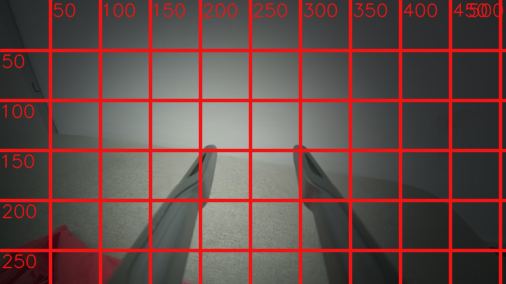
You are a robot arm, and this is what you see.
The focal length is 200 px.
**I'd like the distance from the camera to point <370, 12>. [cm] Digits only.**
42.7

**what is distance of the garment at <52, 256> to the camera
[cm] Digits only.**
19.6

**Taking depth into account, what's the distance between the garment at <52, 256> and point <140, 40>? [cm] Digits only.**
57.2

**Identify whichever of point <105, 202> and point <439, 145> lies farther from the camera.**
point <439, 145>

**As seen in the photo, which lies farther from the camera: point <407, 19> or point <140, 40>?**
point <140, 40>

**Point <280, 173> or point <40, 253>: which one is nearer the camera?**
point <40, 253>

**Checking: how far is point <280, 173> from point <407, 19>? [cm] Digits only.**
45.0

